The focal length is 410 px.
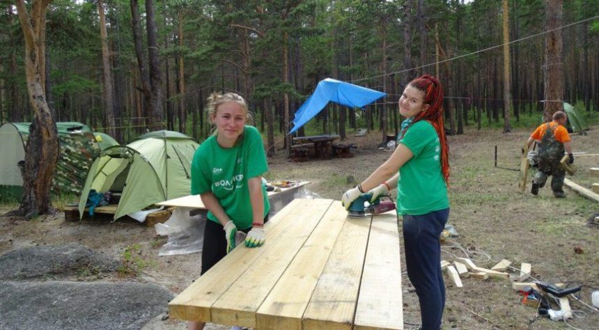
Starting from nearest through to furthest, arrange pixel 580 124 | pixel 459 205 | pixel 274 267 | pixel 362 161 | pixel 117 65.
pixel 274 267 < pixel 459 205 < pixel 362 161 < pixel 580 124 < pixel 117 65

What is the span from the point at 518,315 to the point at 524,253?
5.21ft

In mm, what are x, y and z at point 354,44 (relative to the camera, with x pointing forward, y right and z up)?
(25812, 3455, 7637)

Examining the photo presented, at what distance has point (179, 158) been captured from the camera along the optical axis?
7699 millimetres

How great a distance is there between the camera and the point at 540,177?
24.5 feet

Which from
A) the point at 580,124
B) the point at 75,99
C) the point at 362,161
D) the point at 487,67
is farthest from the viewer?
the point at 75,99

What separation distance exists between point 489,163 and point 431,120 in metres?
10.8

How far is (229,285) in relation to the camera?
5.33 feet

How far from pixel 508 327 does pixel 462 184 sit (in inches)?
246

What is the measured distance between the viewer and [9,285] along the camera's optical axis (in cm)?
380

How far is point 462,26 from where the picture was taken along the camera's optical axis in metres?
27.1

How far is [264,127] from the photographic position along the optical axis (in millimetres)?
35812

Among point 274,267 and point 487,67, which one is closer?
point 274,267

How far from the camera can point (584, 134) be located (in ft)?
58.4

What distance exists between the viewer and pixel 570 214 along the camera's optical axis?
20.2 ft

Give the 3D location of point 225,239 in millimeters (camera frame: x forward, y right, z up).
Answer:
(2428, -441, -445)

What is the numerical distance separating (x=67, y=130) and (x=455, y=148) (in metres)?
13.9

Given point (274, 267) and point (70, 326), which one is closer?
point (274, 267)

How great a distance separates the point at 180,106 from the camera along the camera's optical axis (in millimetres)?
27406

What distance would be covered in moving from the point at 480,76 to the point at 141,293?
34904 millimetres

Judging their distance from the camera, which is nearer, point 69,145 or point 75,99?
point 69,145

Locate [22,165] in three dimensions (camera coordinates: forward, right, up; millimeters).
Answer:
(8070, -5470, -7)

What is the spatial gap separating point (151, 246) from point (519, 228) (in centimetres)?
512
